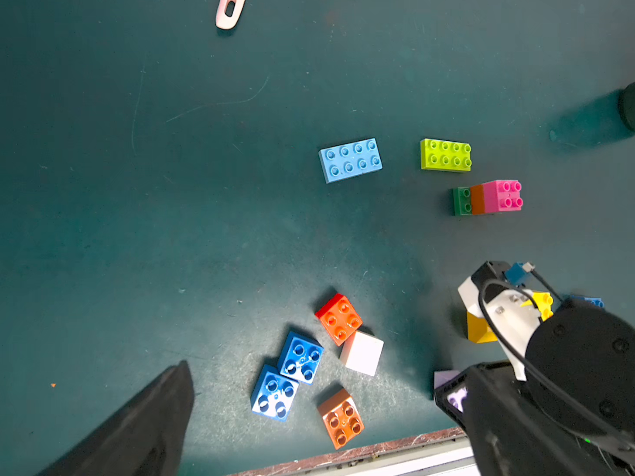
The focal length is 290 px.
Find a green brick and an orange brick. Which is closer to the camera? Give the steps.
Green brick: at (462, 208), depth ≈ 33.4 cm
Orange brick: at (340, 320), depth ≈ 27.4 cm
Compare the depths: 27.4 < 33.4
Answer: orange brick
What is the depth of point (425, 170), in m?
0.336
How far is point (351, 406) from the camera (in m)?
0.270
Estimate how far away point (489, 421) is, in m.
0.083
